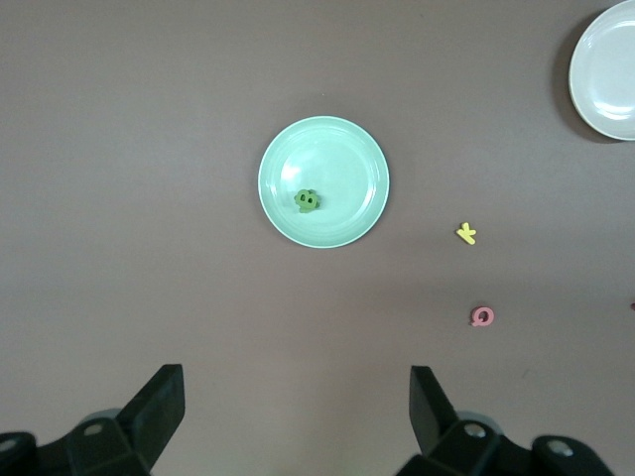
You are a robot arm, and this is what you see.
### Direction in the image for moving the green plate at 322,156 to the white plate at 602,59? Answer up or down. Format: JSON
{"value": "up"}

### To place the white plate at 602,59 at the green plate at 322,156, which direction across the image would it travel, left or right? Format: JSON
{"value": "left"}

### I'm curious, is the green plate at 322,156 narrower than 46 centimetres? Format: JSON
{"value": true}

